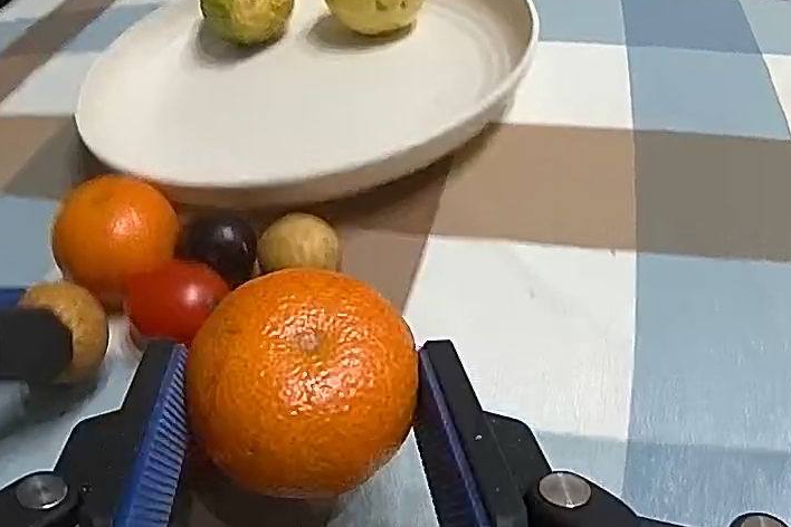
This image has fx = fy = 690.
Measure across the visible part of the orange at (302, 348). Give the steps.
Actual size: about 3.8 cm
Endpoints: (294, 495), (307, 269)
Size in pixels = sqrt((307 - 294)^2 + (495 - 269)^2) = 226 px
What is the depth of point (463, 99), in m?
0.26
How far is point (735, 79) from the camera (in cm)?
24.2
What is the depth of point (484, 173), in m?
0.23
